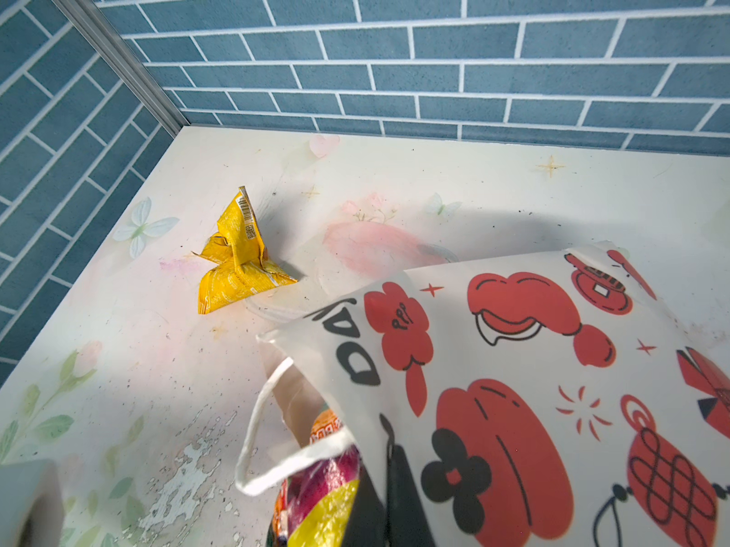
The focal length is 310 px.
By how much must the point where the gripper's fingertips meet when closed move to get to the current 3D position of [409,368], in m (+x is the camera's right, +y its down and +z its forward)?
(0.012, -0.021, 0.020)

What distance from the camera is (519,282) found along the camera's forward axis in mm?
167

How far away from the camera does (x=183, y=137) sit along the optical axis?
2.013 ft

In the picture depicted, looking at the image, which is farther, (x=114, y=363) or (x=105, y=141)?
(x=105, y=141)

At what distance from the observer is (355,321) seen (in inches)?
4.57

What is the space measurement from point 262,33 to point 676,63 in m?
0.492

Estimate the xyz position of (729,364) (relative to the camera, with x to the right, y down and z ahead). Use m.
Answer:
(0.329, 0.076, 0.254)

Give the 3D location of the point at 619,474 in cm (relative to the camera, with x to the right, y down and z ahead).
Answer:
(9.4, 6.9, 10.5)

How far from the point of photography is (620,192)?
1.153ft

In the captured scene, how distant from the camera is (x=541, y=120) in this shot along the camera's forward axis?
0.404 metres

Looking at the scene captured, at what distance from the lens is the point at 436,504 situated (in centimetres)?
8.5

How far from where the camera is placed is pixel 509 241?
1.170ft

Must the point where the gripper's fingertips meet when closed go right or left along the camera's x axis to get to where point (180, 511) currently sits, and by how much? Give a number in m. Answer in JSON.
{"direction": "left", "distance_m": 0.189}

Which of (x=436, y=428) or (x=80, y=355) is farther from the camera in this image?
(x=80, y=355)

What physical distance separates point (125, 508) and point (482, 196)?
519 millimetres

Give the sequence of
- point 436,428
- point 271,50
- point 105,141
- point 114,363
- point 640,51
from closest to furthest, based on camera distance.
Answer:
point 436,428 < point 640,51 < point 114,363 < point 271,50 < point 105,141

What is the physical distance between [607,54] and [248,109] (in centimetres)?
52.7

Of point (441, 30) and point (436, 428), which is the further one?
point (441, 30)

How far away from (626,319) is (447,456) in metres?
0.135

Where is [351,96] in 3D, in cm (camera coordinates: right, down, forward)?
(-1.7, -24.8, 47.6)

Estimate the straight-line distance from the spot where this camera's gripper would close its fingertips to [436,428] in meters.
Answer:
0.022

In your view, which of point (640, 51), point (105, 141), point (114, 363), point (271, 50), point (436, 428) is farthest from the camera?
point (105, 141)

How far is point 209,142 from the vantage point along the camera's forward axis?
0.585 metres

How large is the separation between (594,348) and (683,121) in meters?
0.385

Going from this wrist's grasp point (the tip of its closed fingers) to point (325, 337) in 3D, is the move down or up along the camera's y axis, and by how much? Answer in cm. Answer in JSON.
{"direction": "up", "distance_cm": 3.4}

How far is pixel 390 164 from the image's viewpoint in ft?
1.492

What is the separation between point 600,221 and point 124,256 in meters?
0.660
